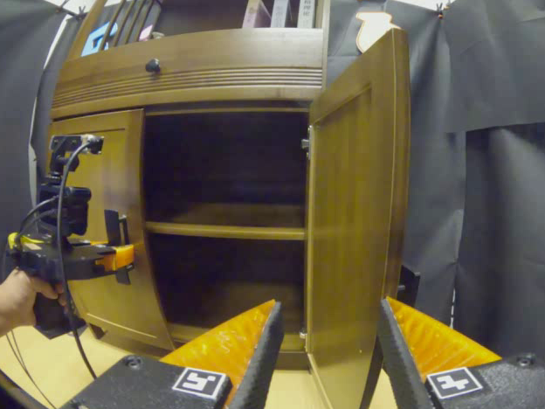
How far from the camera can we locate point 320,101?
0.403 ft

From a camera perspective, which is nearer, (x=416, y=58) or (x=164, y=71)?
(x=164, y=71)

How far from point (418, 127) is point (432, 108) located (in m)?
0.044

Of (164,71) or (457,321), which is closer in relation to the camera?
(164,71)

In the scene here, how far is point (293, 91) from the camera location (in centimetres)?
13.4

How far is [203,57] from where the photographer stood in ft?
0.455

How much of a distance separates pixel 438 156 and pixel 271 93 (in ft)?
1.016

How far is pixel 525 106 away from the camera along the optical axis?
0.173 metres

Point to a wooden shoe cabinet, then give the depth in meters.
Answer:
(189,83), 0.140 meters

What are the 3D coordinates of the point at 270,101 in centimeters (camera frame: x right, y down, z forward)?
(-0.3, -6.1, 13.8)

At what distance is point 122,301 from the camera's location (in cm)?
18.1

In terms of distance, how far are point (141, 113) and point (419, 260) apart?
1.276 ft

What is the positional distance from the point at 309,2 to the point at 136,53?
18.0cm

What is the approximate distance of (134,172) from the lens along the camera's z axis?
16.1 cm

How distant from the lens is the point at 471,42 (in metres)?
0.250

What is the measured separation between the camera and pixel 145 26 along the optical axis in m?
0.283

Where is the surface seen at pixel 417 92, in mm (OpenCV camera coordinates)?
(205, -188, 335)
